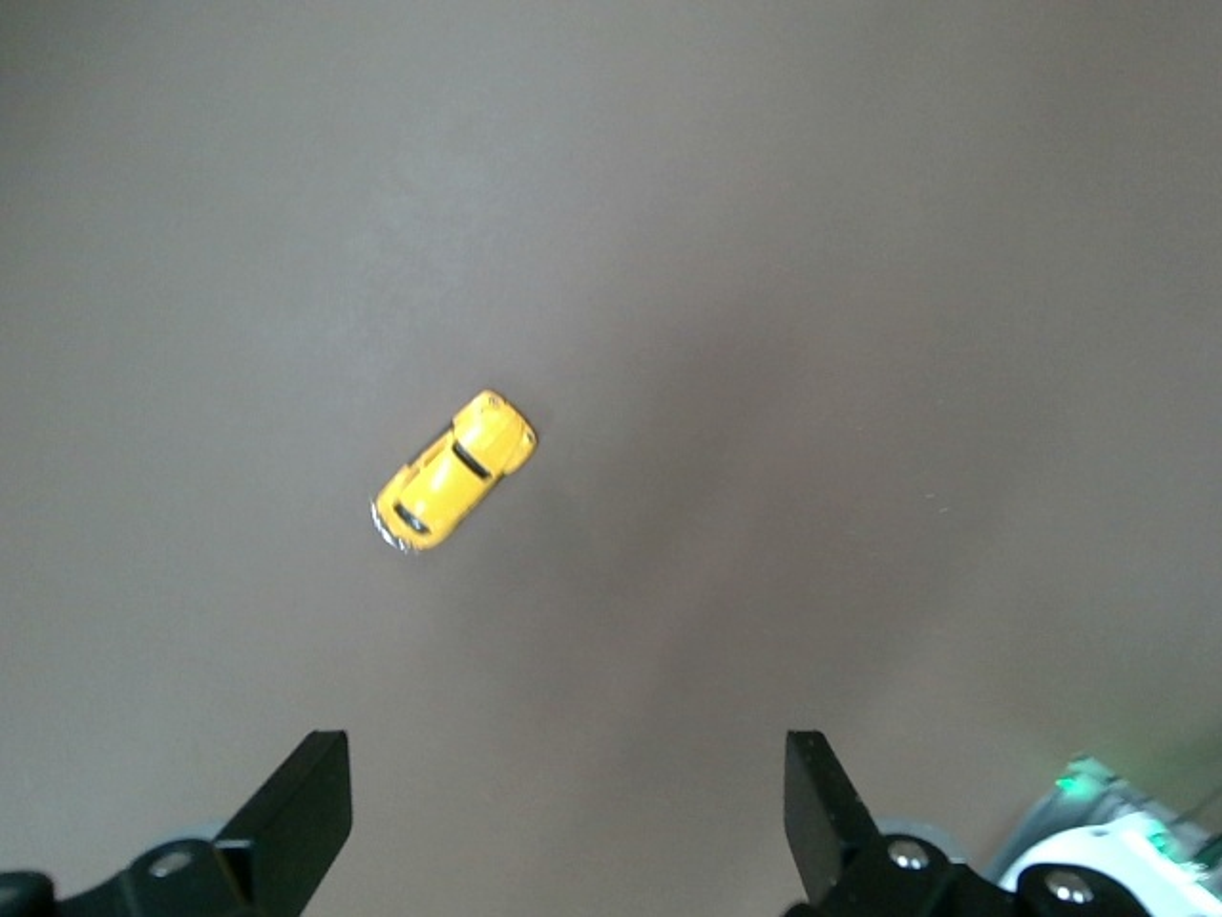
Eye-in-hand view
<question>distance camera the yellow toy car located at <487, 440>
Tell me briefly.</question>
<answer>17.1 inches or so.</answer>
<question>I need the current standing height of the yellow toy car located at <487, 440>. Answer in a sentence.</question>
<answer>It stands 1.3 inches high.</answer>
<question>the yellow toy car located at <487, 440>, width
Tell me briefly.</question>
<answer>About 1.7 inches.</answer>
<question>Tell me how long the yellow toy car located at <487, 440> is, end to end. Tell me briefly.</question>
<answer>About 4.6 inches.</answer>
